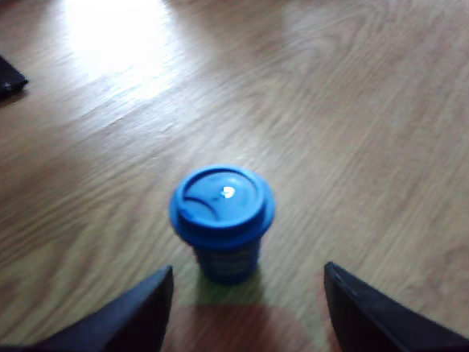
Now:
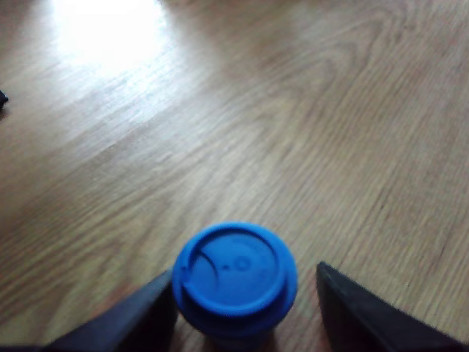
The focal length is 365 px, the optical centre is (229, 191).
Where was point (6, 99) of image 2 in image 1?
[26, 81]
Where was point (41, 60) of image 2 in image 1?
[57, 51]
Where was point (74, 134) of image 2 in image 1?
[87, 109]
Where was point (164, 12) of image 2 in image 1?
[167, 10]
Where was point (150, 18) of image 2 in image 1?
[155, 16]
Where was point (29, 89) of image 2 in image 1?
[46, 74]
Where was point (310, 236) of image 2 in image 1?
[293, 187]
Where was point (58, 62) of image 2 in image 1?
[72, 52]
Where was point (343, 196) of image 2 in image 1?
[323, 155]
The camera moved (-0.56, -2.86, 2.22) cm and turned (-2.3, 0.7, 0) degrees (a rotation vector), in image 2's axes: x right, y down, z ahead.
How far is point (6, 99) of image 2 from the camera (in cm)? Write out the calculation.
In image 1: (26, 81)
Lens distortion: small
With the camera's turn undone = (26, 81) rotated by (2.3, -0.7, 0) degrees = (17, 64)
Parallax in y = 64 - 99 = -35 px
Pixels from centre = 64 - 191 = -127 px
Depth = (focal length × move down - pixels from centre × move ahead) / parallax = (365 × (-2.86) - (-127) × 2.22) / (-35) = (-1043.9 - (-281.94)) / (-35) = -761.96 / (-35) = 21.8 cm
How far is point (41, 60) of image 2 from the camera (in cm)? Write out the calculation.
In image 1: (57, 51)
Lens distortion: small
With the camera's turn undone = (57, 51) rotated by (2.3, -0.7, 0) degrees = (49, 33)
Parallax in y = 33 - 60 = -27 px
Pixels from centre = 33 - 191 = -158 px
Depth = (focal length × move down - pixels from centre × move ahead) / parallax = (365 × (-2.86) - (-158) × 2.22) / (-27) = (-1043.9 - (-350.76)) / (-27) = -693.14 / (-27) = 25.7 cm
